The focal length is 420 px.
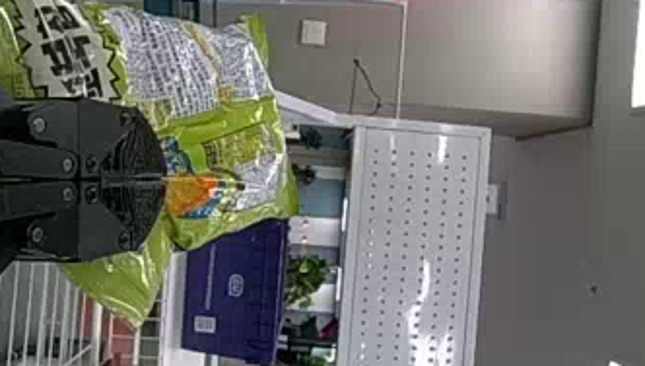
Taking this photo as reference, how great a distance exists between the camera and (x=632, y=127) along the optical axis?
6.586ft

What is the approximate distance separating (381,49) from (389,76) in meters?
0.149

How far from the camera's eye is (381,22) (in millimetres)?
2222

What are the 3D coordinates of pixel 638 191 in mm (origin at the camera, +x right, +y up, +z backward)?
(1430, -39, -1944)

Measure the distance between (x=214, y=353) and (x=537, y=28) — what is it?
2231 mm

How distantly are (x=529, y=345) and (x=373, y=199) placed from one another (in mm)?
2626

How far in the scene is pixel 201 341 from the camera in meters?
1.432

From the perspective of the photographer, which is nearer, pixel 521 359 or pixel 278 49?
pixel 278 49

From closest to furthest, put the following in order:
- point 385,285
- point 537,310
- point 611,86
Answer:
point 385,285 → point 611,86 → point 537,310

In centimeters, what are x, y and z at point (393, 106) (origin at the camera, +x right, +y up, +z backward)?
(37.3, 40.7, -223.9)

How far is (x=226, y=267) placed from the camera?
142.2 cm

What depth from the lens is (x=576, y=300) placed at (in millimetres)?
2295

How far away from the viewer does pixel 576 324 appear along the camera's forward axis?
227.9 centimetres

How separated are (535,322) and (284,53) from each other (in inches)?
87.07

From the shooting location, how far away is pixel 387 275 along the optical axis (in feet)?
1.952

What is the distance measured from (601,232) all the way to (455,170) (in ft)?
6.531

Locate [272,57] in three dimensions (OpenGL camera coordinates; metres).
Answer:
(-0.268, 0.675, -2.250)

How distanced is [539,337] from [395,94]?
1731 mm

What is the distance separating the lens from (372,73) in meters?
2.235

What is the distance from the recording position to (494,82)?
7.400ft

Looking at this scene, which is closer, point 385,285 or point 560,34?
point 385,285

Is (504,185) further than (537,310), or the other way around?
(504,185)

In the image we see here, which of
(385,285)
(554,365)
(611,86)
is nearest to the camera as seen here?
(385,285)
